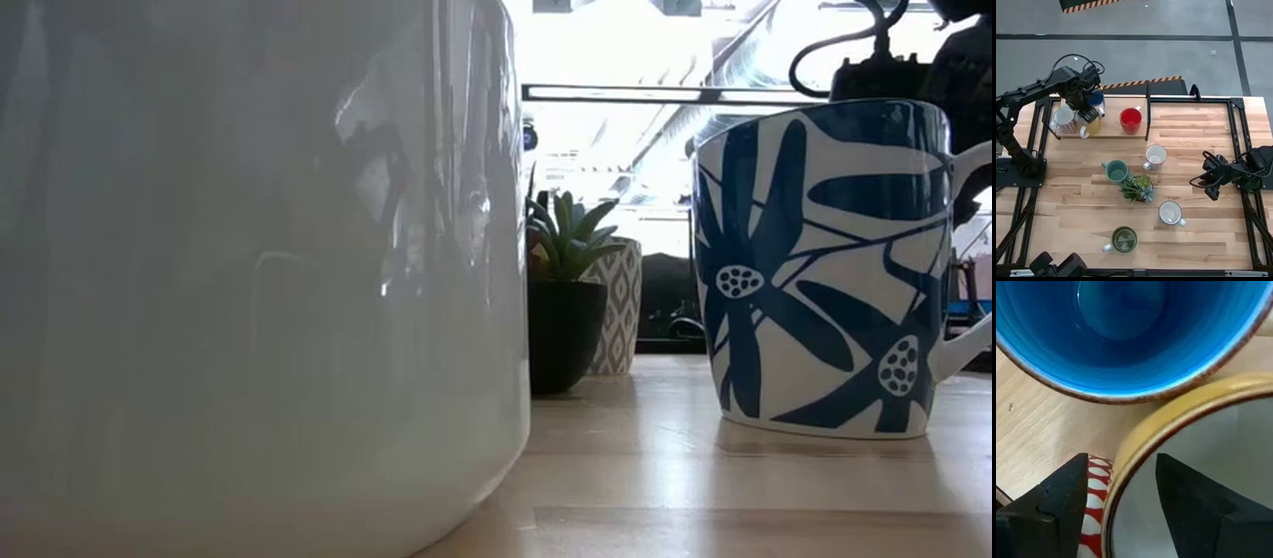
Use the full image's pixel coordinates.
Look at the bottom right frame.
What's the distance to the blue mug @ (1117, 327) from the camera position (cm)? About 16.2 centimetres
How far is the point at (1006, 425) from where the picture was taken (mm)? About 181 millimetres
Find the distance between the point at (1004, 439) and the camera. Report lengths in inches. About 7.2 inches
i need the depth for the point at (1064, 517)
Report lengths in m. About 0.059 metres
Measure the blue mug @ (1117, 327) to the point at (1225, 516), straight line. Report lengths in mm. About 134 millimetres
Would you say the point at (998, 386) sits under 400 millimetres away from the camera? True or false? True
